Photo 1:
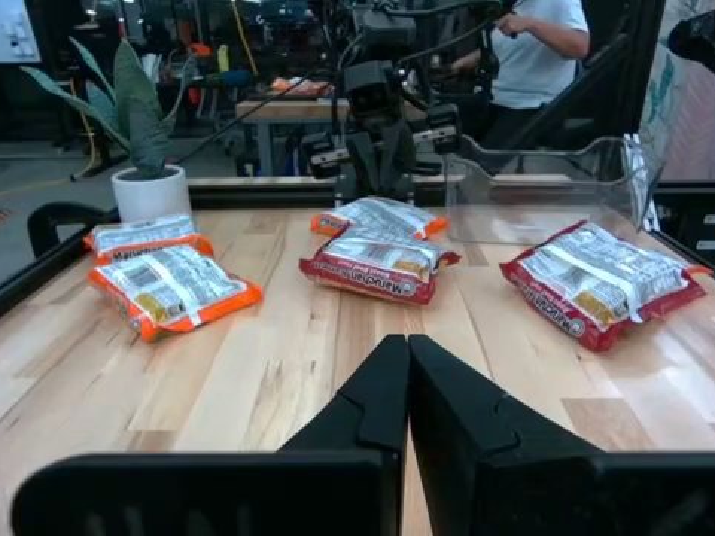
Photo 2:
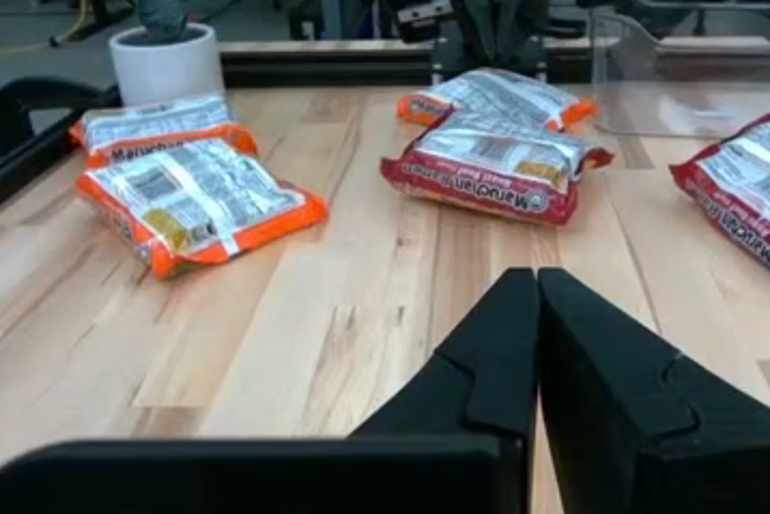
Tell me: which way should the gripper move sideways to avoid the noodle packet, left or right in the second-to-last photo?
right

